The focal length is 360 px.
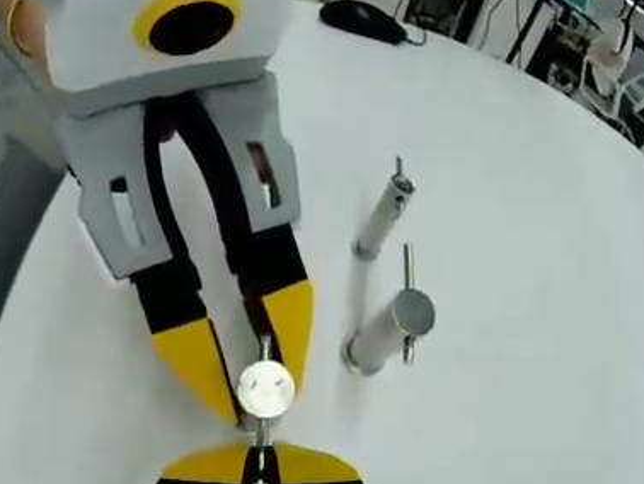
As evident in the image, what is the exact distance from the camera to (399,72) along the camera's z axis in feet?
1.200

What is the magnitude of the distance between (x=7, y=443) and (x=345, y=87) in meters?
0.378

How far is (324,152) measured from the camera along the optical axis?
26.7 centimetres

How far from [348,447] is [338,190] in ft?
0.536

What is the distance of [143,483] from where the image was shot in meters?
0.129

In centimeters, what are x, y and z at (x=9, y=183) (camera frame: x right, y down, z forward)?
(-24.0, -5.7, 20.4)

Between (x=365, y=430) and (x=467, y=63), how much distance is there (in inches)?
18.70

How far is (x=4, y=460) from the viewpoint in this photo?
0.108 m

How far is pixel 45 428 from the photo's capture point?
12.7 cm

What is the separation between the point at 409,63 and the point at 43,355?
1.463 feet

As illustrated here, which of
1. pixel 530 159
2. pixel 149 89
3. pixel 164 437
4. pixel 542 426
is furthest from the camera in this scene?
pixel 530 159

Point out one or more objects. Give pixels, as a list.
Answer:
- thin cotter pin (263, 435)

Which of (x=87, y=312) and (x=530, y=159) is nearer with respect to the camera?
(x=87, y=312)

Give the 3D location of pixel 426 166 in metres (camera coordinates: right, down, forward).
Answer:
(0.087, -0.063, 0.285)

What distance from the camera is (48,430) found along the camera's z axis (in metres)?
0.127

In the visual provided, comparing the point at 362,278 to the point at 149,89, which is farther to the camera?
the point at 362,278

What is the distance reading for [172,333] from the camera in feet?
0.362

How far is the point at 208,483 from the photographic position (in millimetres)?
71
